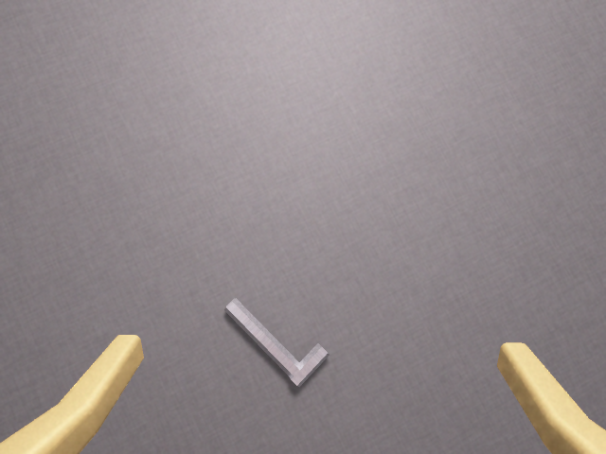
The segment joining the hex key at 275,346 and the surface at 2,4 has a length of 20.8 cm.
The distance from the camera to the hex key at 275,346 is 17.9 cm.
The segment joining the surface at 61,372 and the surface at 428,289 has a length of 16.7 cm.
